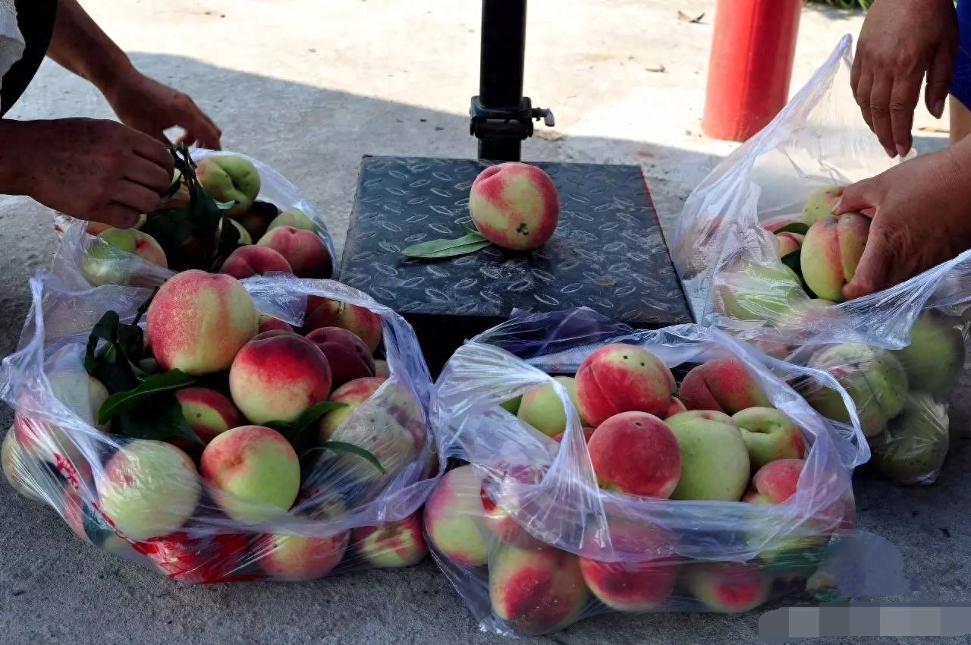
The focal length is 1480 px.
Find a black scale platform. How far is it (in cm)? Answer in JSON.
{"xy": [498, 279], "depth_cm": 138.5}
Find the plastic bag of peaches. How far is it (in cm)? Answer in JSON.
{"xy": [630, 472], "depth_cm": 108.9}
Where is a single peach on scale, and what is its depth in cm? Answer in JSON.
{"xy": [515, 206], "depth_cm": 138.5}
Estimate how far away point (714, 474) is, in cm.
111.6
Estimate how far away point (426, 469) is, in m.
1.201
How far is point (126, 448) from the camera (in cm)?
110.2
